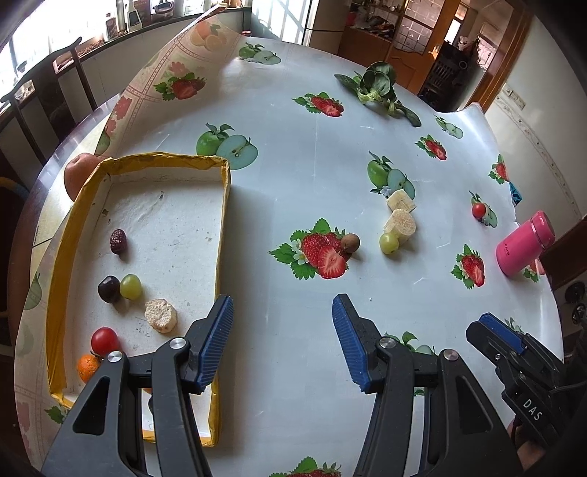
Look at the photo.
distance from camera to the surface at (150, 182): 26 cm
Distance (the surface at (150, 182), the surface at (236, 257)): 16 cm
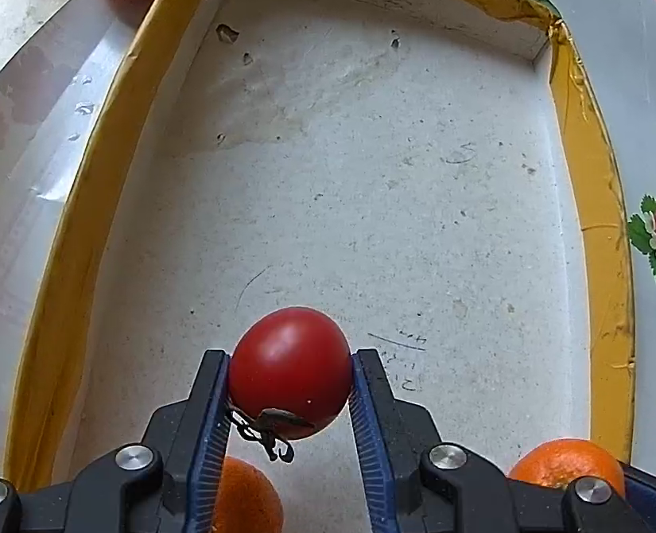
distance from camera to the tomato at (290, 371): 11 cm
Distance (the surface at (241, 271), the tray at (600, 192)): 15 cm
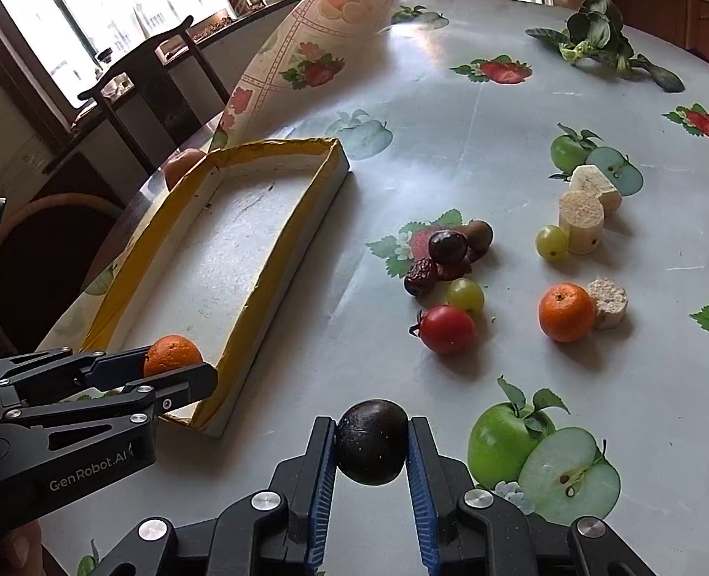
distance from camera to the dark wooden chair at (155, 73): 101 cm
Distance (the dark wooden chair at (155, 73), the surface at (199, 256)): 108 cm
